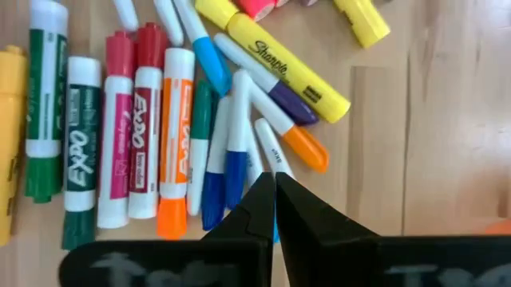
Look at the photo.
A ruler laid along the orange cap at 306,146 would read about 4 cm.
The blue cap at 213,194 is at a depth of 17 cm.
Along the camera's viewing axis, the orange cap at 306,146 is 18 cm out.
